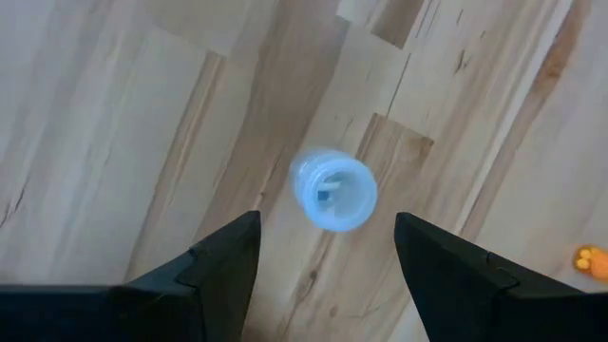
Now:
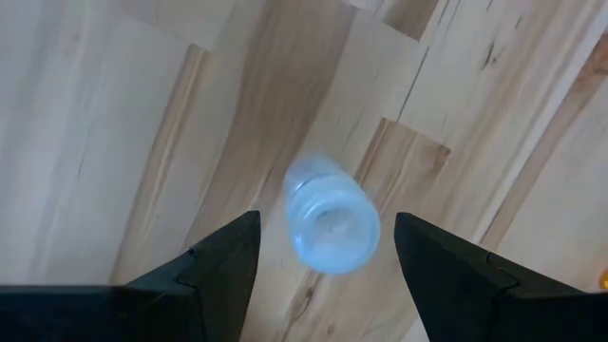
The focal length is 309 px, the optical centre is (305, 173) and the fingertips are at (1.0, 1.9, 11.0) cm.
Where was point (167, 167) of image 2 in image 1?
[184, 163]
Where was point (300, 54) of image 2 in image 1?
[303, 60]
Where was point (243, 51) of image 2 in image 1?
[254, 57]
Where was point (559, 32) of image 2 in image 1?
[516, 43]
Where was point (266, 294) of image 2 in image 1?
[273, 274]
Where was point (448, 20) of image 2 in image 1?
[426, 31]
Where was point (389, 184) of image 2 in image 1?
[382, 172]
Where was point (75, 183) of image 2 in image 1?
[100, 178]
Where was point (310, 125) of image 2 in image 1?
[311, 121]
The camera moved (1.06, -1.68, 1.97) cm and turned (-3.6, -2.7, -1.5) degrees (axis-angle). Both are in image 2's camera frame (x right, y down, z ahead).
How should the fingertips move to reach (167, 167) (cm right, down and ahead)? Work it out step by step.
In image 1: (184, 163)
Lens distortion: small
Corrected for the turn = (184, 163) rotated by (3.6, 2.7, 1.5) degrees = (201, 141)
Disparity in x = 201 - 167 = 34 px
Pixels from centre = 201 - 305 = -104 px
Depth = (focal length * move right - pixels from centre * move ahead) / disparity = (309 * 1.06 - (-104) * 1.97) / 34 = (327.54 - (-204.88)) / 34 = 532.42 / 34 = 15.7 cm
Right of the camera = (x - centre x) * depth / focal length = (167 - 305) * 15.7 / 309 = -7.0 cm
Down from the camera = (y - centre y) * depth / focal length = (167 - 173) * 15.7 / 309 = -0.3 cm
Offset = (right, down, depth) - fingertips = (-7.0, -0.3, 15.7) - (1.0, 1.9, 11.0) = (-8.0, -2.2, 4.7) cm
Between the fingers? no
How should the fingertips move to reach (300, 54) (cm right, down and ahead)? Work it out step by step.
In image 1: (303, 60)
Lens distortion: small
Corrected for the turn = (303, 60) rotated by (3.6, 2.7, 1.5) degrees = (321, 37)
Disparity in x = 321 - 300 = 21 px
Pixels from centre = 321 - 305 = 16 px
Depth = (focal length * move right - pixels from centre * move ahead) / disparity = (309 * 1.06 - 16 * 1.97) / 21 = (327.54 - 31.52) / 21 = 296.02 / 21 = 14.1 cm
Right of the camera = (x - centre x) * depth / focal length = (300 - 305) * 14.1 / 309 = -0.2 cm
Down from the camera = (y - centre y) * depth / focal length = (54 - 173) * 14.1 / 309 = -5.4 cm
Offset = (right, down, depth) - fingertips = (-0.2, -5.4, 14.1) - (1.0, 1.9, 11.0) = (-1.2, -7.3, 3.1) cm
Between the fingers? no
